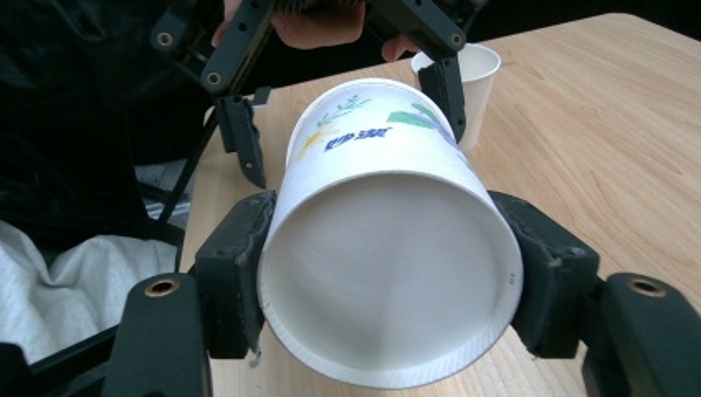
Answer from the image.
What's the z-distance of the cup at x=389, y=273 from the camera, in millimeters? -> roughly 72 mm
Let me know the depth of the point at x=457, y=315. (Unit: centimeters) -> roughly 7.5 cm
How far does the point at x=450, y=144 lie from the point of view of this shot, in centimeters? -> roughly 8.5 cm
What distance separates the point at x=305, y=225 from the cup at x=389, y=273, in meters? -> roughly 0.019 m
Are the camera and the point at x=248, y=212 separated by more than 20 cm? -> no
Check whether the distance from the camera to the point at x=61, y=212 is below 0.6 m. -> yes
